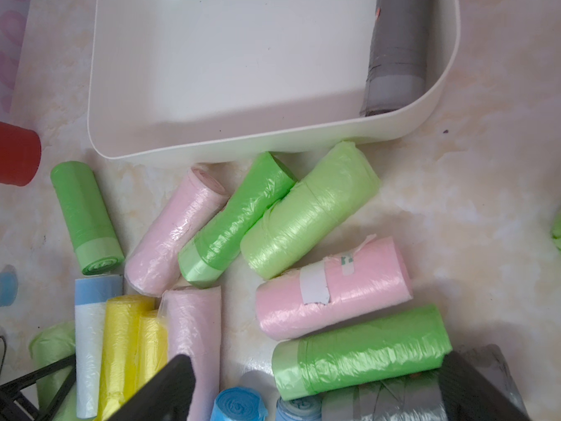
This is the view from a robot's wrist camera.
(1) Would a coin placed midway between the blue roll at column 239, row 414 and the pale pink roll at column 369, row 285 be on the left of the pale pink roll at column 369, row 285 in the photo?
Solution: yes
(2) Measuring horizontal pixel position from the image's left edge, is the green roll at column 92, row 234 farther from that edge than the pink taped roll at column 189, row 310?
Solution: no
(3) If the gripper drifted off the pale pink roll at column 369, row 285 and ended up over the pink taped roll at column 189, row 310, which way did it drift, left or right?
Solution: left
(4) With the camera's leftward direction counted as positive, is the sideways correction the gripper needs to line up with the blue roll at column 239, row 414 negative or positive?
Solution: positive
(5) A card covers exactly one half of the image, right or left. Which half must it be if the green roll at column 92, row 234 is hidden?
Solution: left
